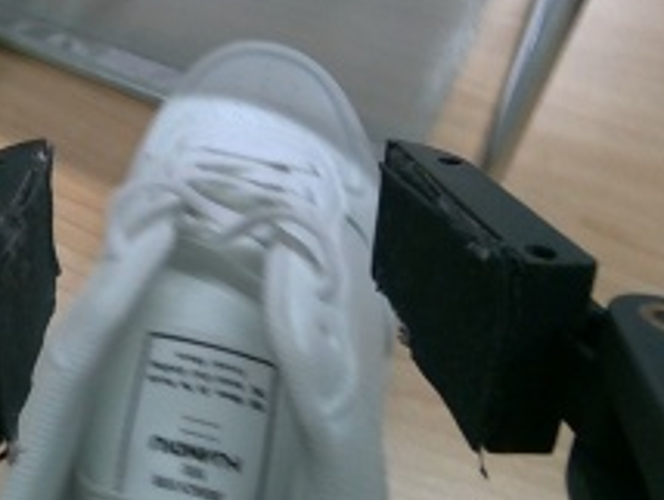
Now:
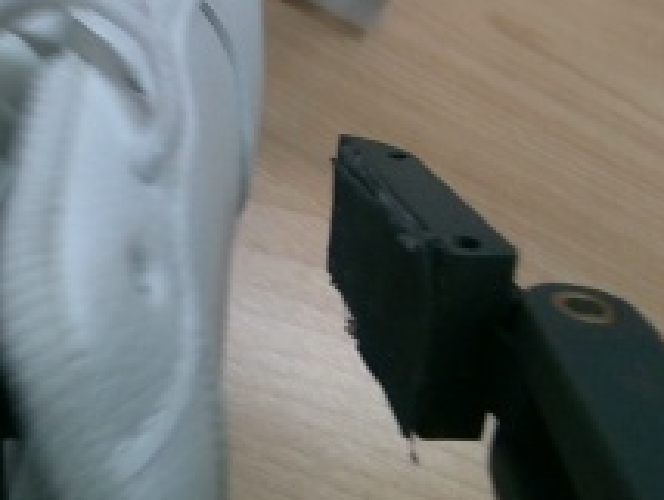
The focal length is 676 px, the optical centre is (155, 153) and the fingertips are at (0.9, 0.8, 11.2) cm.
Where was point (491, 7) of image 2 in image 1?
[580, 212]
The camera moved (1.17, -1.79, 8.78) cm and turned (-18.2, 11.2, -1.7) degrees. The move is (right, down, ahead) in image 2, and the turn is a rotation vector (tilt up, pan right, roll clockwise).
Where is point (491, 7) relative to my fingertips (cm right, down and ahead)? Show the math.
In image 1: (580, 212)
Lens distortion: small
Without the rotation = (580, 212) rotated by (18.2, -11.2, 1.7) degrees = (421, 8)
Disparity in x = 421 − 491 = -70 px
Pixels from centre = 421 − 155 = 266 px
Depth = (focal length × move right − pixels from centre × move ahead) ÷ disparity = (676 × 1.17 − 266 × 8.78) ÷ (-70) = (790.92 − 2335.48) ÷ (-70) = -1544.56 ÷ (-70) = 22.1 cm
Right of the camera = (x − centre x) × depth ÷ focal length = (491 − 155) × 22.1 ÷ 676 = 11.0 cm
Down from the camera = (y − centre y) × depth ÷ focal length = (7 − 153) × 22.1 ÷ 676 = -4.8 cm
From the fingertips = (right, down, depth) − fingertips = (11.0, -4.8, 22.1) − (0.9, 0.8, 11.2) = (10.1, -5.6, 10.9) cm
If I closed now, would that point be between the fingertips? no
